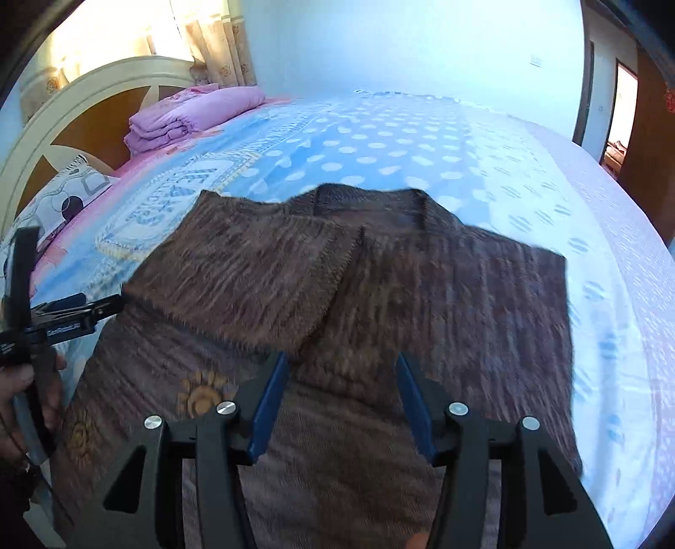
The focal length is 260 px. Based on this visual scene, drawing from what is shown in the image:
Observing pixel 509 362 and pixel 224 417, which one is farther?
pixel 509 362

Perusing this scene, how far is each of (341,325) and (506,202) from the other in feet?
0.853

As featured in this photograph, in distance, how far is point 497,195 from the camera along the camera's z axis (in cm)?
27.0

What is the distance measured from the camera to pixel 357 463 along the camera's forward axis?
0.113m

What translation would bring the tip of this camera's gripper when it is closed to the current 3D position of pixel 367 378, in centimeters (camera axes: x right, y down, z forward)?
(1.4, 1.3, 1.3)

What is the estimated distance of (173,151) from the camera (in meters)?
0.575

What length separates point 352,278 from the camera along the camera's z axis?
192mm

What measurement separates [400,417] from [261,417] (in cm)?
8.2

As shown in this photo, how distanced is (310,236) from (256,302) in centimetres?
7.7

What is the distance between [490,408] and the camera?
4.70 inches

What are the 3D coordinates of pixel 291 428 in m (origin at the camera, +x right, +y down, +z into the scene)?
(-0.027, 0.077, 0.129)

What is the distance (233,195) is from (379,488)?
364 mm

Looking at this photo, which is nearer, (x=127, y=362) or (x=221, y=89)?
(x=127, y=362)

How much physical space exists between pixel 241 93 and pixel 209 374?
4.014ft

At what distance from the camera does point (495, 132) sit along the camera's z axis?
1.583ft

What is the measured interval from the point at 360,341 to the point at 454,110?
885 mm

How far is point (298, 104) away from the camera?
78.3 cm

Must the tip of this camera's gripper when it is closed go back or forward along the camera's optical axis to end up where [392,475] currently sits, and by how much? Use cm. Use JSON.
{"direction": "back", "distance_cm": 2.2}

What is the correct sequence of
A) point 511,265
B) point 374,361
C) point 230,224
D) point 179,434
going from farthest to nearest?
point 230,224 > point 511,265 > point 374,361 > point 179,434

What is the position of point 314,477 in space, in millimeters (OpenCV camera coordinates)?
(-14, 96, 109)

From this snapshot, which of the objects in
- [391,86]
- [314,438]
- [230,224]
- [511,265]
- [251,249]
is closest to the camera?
[314,438]

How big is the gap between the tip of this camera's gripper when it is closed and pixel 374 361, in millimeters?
27

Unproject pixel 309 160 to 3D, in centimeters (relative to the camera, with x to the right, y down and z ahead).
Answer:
(-5.0, -20.8, 37.5)

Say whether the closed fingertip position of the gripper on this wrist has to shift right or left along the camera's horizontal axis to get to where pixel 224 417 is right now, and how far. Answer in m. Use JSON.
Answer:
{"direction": "left", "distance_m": 0.037}

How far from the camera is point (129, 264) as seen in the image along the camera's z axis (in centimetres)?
24.9

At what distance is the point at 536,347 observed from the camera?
13.6cm

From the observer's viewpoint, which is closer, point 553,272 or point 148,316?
point 553,272
